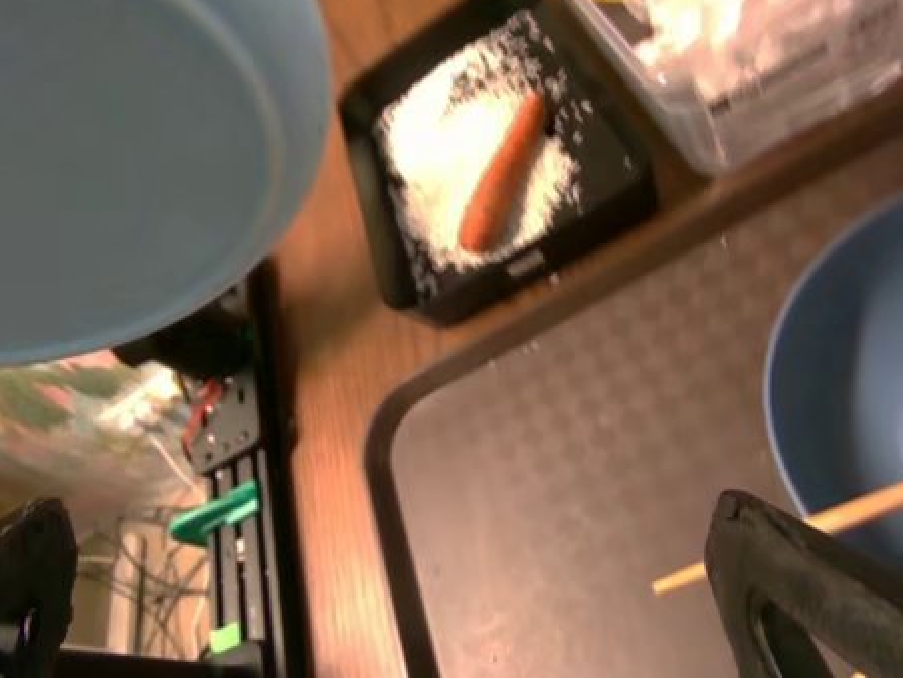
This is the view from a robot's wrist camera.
From the fingertips, how far forward (along the gripper axis) is the black tray @ column 616, row 202? (in centimetres) Roughly is fine. The gripper's remaining advance to be level with the black tray @ column 616, row 202 is 29 centimeters.
What's the horizontal offset of the black tray @ column 616, row 202 from the tool tip in this view? (in centimetres) Roughly is fine. The arm's lateral step to align the jaws with the black tray @ column 616, row 202 is 13 centimeters right.
How far ahead of the fingertips is the carrot, measured along the gripper's pointing direction? (in centimetres) Roughly is fine. The along-axis distance from the fingertips to the carrot works out to 37 centimeters.
For the next grasp on the carrot, shift left or shift right? To line up with the carrot, the gripper must shift right.
